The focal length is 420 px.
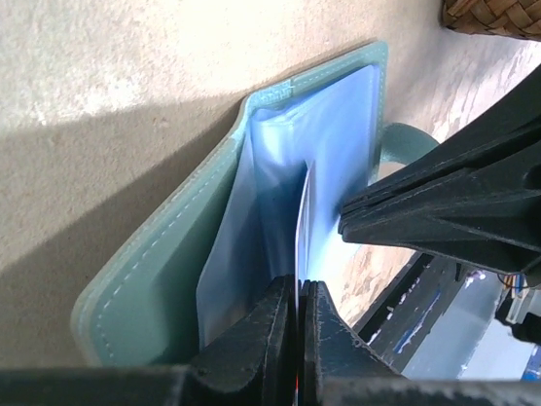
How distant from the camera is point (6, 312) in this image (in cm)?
10.0

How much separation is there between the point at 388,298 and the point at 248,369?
0.26 m

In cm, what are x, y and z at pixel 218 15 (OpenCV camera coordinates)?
(-1.3, -4.9, 11.4)

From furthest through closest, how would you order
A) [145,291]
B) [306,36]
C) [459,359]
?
[459,359] > [306,36] > [145,291]

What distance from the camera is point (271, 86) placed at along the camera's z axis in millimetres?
134

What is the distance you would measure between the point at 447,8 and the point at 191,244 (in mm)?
175

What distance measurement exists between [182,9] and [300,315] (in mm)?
81

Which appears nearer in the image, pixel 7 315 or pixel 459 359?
pixel 7 315

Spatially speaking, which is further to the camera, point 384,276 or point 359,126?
point 384,276

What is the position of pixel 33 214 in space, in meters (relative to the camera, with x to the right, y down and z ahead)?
(-0.051, 0.003, 0.097)

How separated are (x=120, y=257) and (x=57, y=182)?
0.081 ft

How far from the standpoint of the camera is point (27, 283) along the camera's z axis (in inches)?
3.99

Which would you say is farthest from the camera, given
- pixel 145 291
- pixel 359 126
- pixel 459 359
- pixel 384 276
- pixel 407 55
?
pixel 459 359

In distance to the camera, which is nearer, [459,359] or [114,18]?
[114,18]

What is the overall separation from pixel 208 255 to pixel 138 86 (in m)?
0.06

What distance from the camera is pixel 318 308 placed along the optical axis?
0.351ft

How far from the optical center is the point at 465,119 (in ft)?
0.98

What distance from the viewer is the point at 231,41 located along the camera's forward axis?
0.392 feet

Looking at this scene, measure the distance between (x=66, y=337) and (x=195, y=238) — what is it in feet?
0.14

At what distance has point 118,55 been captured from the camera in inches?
3.88

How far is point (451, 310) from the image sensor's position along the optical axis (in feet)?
1.61

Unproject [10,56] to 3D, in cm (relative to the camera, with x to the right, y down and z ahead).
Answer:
(-4.8, -2.7, 8.4)

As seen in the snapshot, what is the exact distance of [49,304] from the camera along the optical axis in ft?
0.35
